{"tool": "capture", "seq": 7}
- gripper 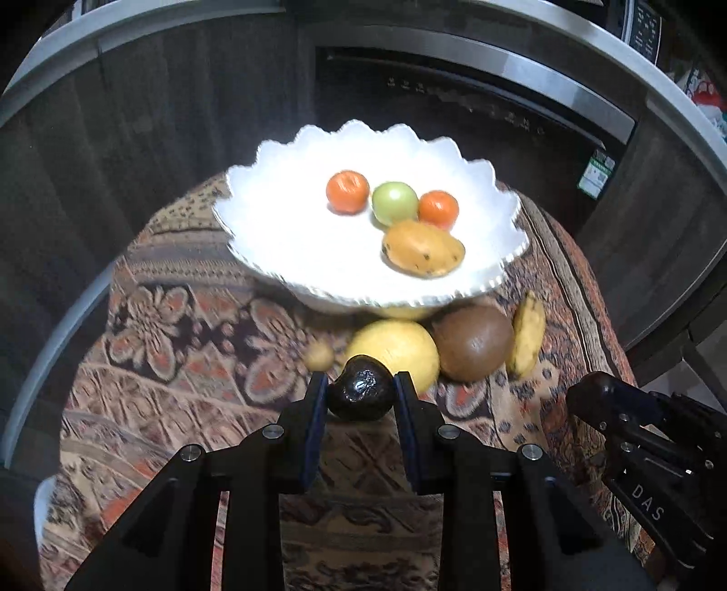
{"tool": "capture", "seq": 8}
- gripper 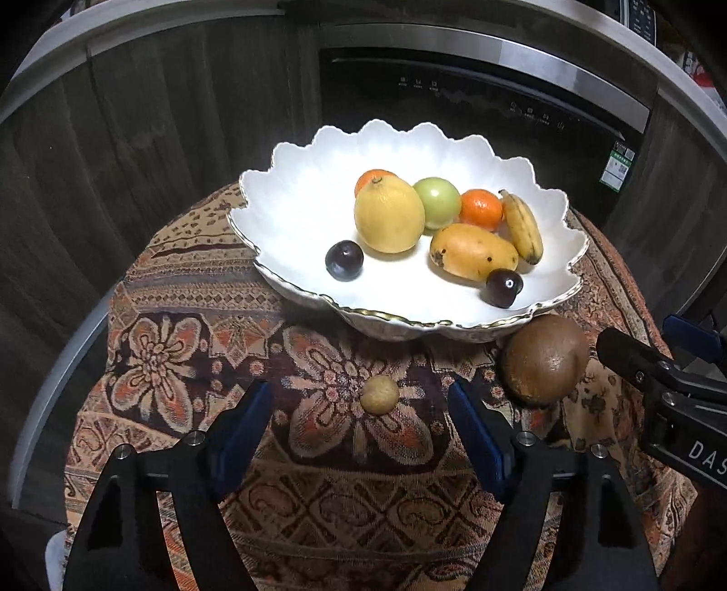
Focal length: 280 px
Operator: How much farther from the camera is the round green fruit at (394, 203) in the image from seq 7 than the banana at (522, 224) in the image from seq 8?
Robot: 0.054 m.
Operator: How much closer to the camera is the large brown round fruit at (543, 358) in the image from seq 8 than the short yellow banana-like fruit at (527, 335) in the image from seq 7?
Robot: 0.065 m.
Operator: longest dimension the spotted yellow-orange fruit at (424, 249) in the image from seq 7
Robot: 0.071 m.
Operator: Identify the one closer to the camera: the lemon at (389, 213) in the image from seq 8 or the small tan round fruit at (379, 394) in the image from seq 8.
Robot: The small tan round fruit.
